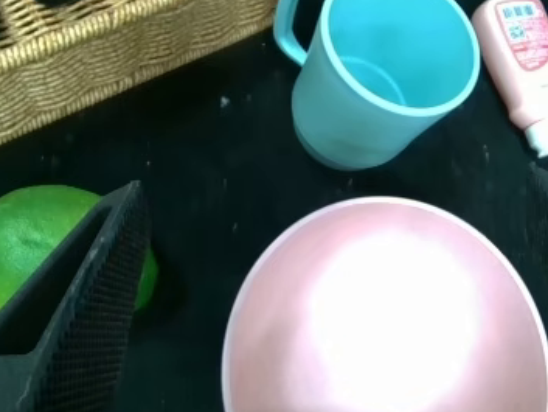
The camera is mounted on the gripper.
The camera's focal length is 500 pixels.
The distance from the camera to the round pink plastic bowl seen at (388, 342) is 27.4 cm.
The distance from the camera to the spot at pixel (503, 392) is 23.8 cm.
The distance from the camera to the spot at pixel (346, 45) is 29.2 cm.
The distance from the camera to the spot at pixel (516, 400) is 23.1 cm.
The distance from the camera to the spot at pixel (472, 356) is 25.6 cm.
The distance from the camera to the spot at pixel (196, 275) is 27.6 cm.
